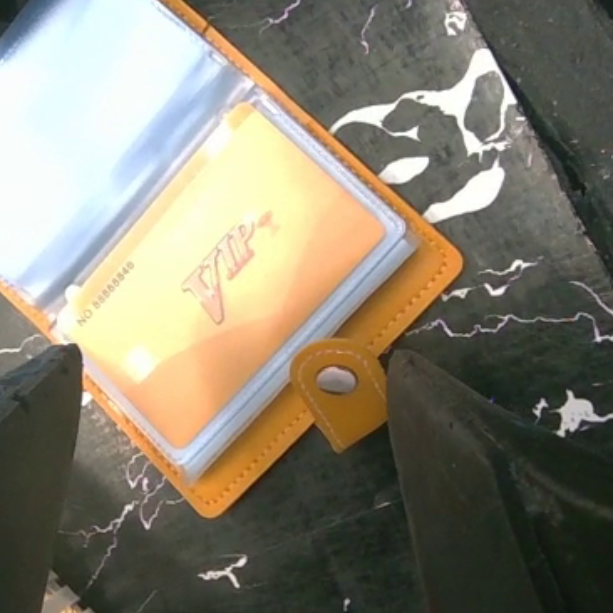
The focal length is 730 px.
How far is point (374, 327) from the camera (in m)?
0.197
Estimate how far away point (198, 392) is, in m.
0.203
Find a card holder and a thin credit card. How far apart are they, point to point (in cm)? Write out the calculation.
Card holder: at (208, 252), depth: about 20.2 cm
Thin credit card: at (257, 235), depth: about 19.8 cm
Gap in the image plane: about 1.4 cm
Depth gap = 20.2 - 19.8 = 0.4 cm
Straight-line distance = sqrt(gap in the image plane^2 + depth gap^2) = sqrt(1.4^2 + 0.4^2) = 1.5 cm
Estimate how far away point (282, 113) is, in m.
0.197
